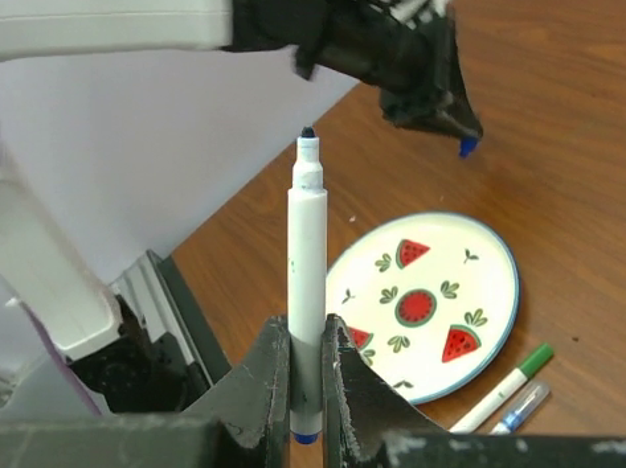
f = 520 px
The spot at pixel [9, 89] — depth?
about 62.3 cm
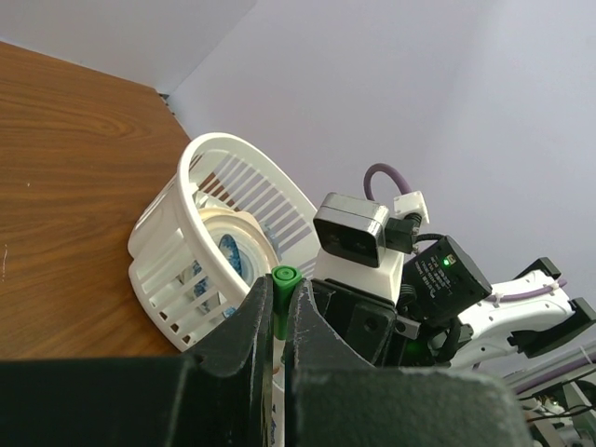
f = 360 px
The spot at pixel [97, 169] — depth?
about 55.8 cm
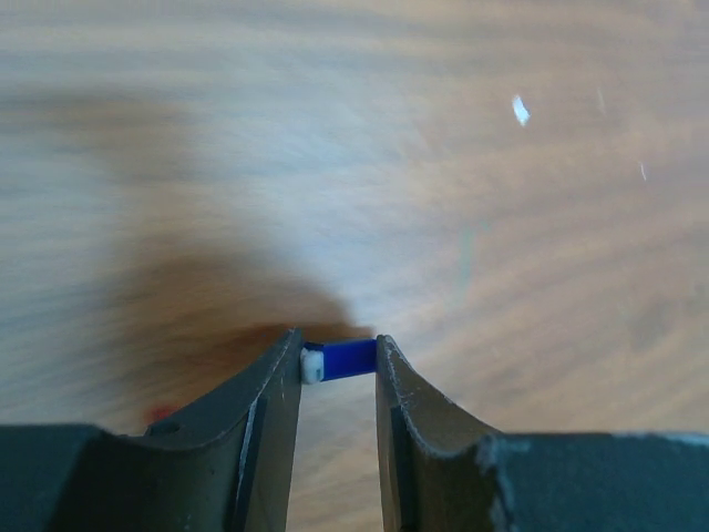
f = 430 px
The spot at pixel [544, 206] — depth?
about 19.2 cm
